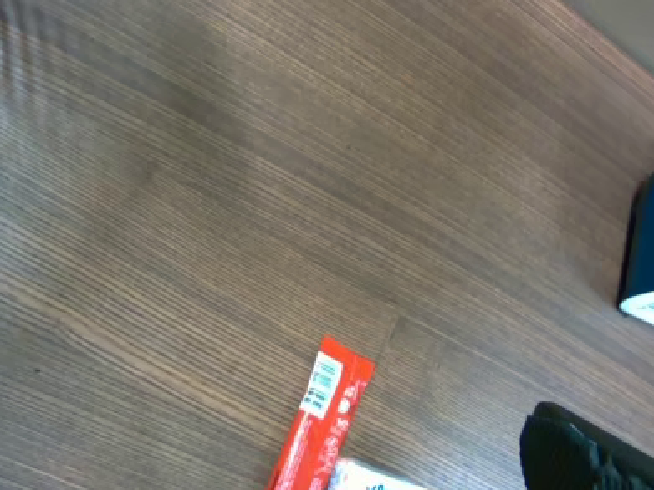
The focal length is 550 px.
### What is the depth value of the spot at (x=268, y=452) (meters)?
Its depth is about 0.282 m.

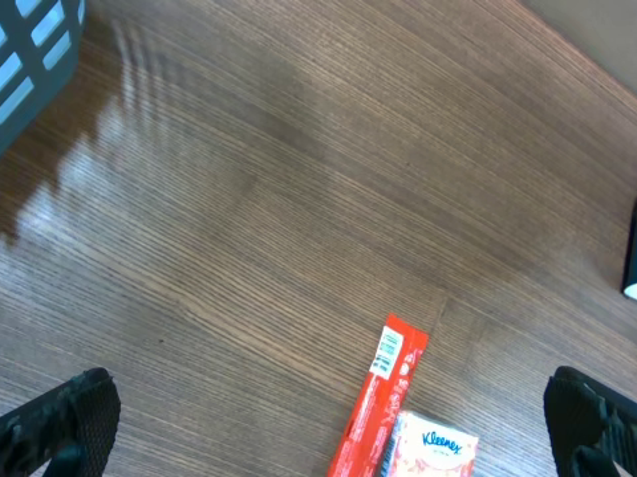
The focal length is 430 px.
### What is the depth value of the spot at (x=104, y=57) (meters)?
Its depth is about 0.278 m.

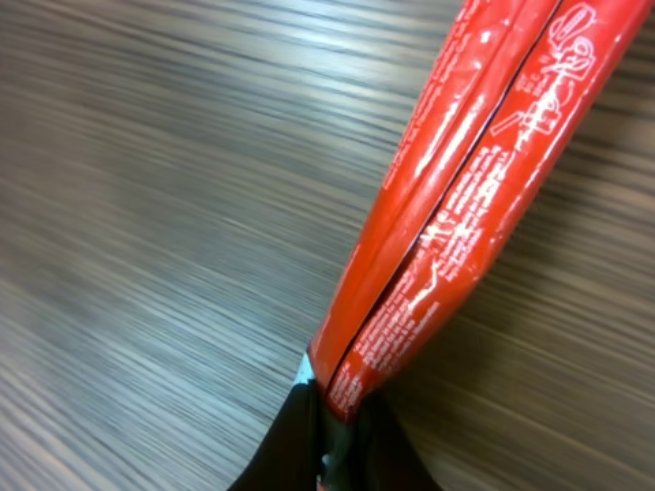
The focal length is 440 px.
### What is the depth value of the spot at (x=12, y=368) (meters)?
Its depth is about 0.162 m.

